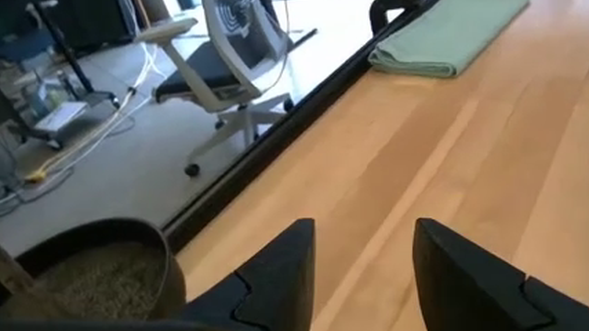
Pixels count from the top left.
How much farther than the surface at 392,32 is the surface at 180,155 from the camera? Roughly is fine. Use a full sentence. The surface at 180,155 sits deeper in the scene than the surface at 392,32, by 6 feet.
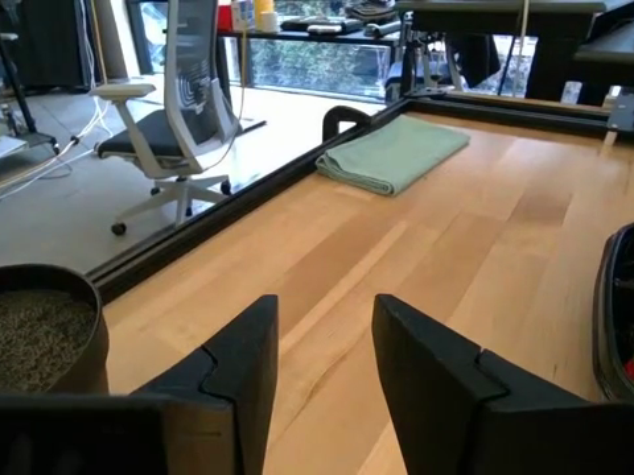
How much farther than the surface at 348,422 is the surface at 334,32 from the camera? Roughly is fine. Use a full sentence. The surface at 334,32 sits deeper in the scene than the surface at 348,422, by 6 feet.
